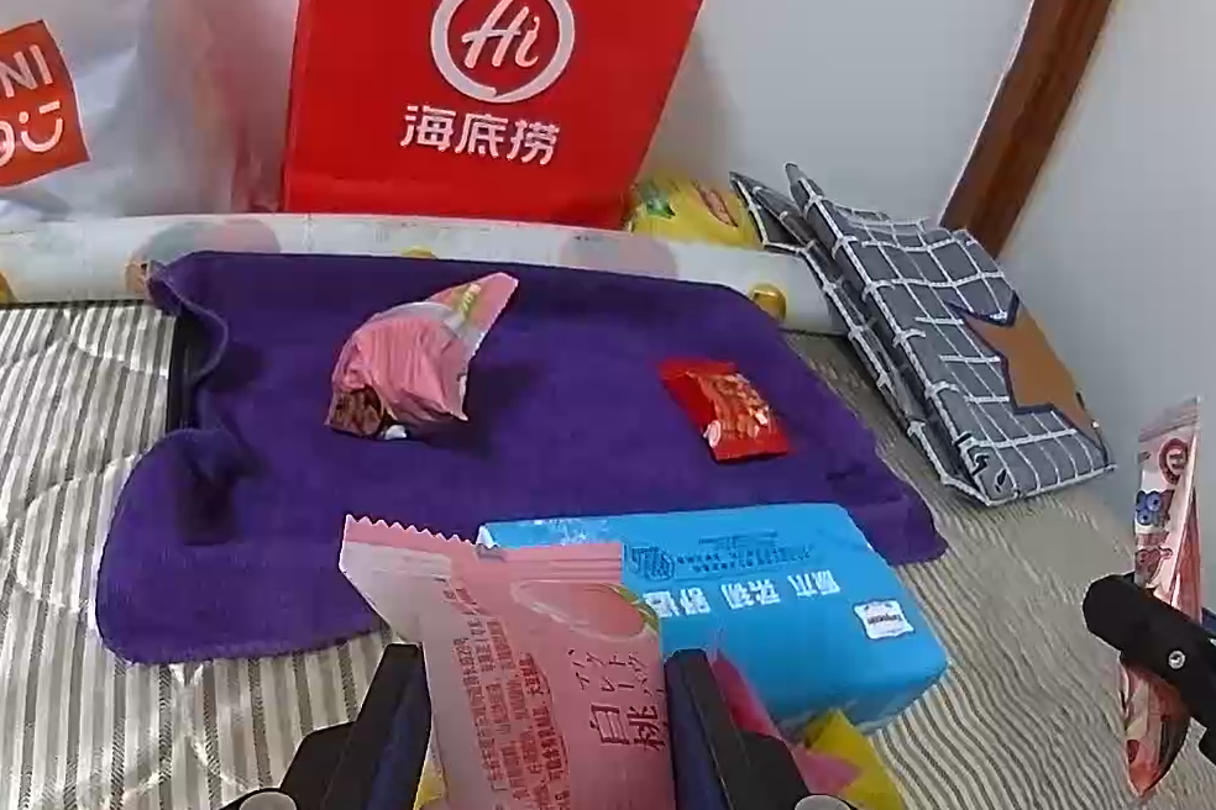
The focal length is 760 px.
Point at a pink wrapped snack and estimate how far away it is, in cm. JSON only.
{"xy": [414, 364], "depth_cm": 28.6}
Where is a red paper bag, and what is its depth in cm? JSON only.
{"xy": [494, 31], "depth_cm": 38.4}
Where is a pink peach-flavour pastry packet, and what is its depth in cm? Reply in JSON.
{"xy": [532, 722], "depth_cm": 10.8}
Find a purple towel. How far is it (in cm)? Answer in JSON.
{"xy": [569, 401], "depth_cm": 39.3}
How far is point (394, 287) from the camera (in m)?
0.396
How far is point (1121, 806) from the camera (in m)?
0.275
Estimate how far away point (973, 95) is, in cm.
63.0
